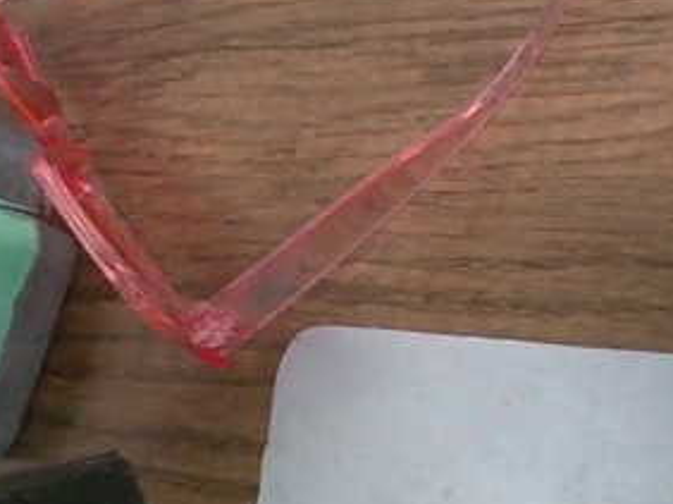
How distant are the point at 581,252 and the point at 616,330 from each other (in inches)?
0.73

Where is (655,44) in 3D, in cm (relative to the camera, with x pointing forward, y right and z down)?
(20.0, 6.8, -4.4)

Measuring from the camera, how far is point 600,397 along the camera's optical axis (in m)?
0.18

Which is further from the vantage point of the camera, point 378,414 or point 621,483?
point 378,414

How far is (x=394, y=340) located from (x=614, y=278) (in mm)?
50

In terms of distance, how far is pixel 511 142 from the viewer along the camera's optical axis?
20.9 centimetres

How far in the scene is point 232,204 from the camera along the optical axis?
24.0cm

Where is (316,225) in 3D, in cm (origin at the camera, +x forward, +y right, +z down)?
(22.7, -0.5, -0.6)

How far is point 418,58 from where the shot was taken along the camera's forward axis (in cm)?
22.6

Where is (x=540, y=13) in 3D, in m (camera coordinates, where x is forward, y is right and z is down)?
(0.215, 0.047, -0.055)

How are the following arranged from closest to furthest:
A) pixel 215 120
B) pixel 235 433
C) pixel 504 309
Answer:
pixel 504 309, pixel 235 433, pixel 215 120

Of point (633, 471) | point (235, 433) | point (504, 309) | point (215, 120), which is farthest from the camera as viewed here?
point (215, 120)

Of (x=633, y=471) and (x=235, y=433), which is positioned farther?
(x=235, y=433)

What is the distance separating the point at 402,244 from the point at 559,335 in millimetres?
43

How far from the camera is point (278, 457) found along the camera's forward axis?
0.704 feet

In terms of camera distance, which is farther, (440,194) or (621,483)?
(440,194)

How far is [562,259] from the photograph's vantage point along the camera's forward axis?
0.645 feet

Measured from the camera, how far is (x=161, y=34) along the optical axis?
26.8cm

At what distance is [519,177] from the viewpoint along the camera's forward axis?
0.21 metres

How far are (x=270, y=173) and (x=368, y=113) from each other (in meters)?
0.03

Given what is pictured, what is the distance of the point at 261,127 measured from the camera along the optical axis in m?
0.24

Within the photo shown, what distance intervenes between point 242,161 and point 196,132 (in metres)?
0.02

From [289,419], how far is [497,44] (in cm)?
10.0
